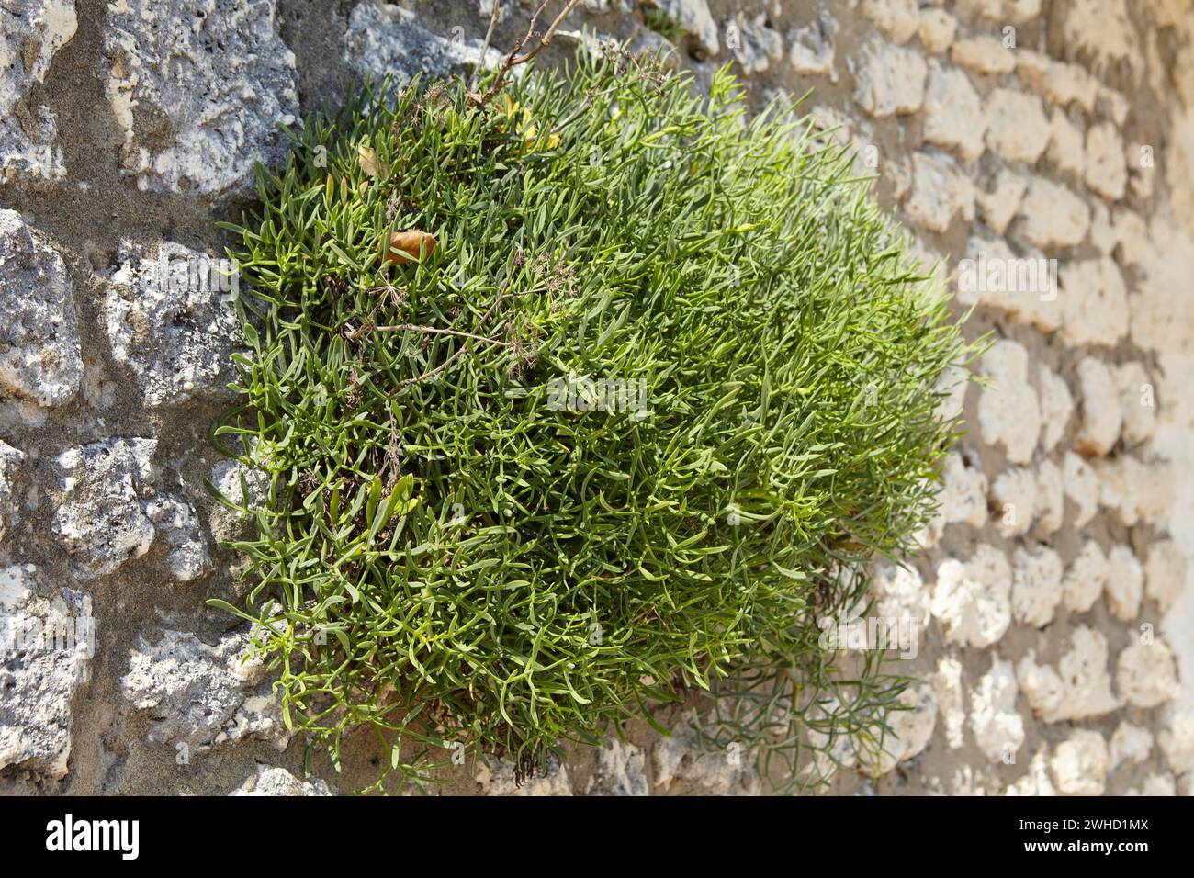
[INFO] distance from the plant growing from wall at pixel 578,417 to the grey rock at pixel 174,321 (m): 0.30
[INFO] range to the porous limestone rock at pixel 202,692 (m): 1.20
[INFO] camera depth of the plant growing from wall at pixel 578,417 (m): 1.20
[INFO] Euclidean the spot at pixel 200,497–the porous limestone rock at pixel 202,692 (m): 0.14
